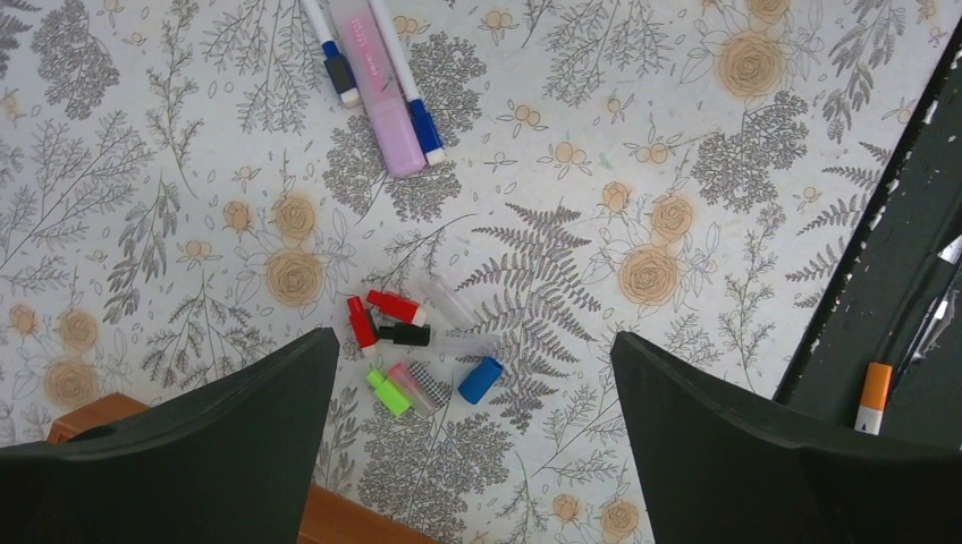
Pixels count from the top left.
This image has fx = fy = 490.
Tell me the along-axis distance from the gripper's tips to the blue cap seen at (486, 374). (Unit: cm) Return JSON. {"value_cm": 7.6}
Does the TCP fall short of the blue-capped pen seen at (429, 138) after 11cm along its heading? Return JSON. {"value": true}
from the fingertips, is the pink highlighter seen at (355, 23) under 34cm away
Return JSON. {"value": true}
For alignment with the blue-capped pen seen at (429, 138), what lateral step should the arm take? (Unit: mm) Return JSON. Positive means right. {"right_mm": -32}
